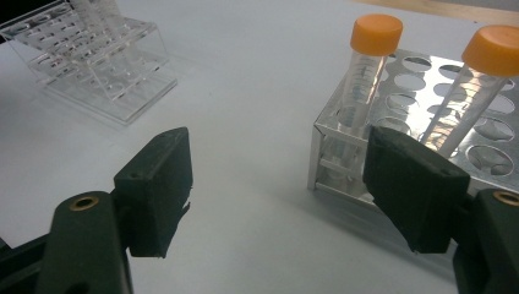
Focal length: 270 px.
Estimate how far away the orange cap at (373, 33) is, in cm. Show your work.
True size ≈ 1.9 cm
Edge pixels: (354, 29), (398, 40)
Apparent size = √((398 - 354)² + (40 - 29)²) = 45 px
Distance from the camera = focal length · true size / apparent size = 270 · 1.9 / 45 = 11.4 cm
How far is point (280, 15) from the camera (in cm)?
40.6
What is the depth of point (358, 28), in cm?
11.8
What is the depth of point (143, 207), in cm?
6.9
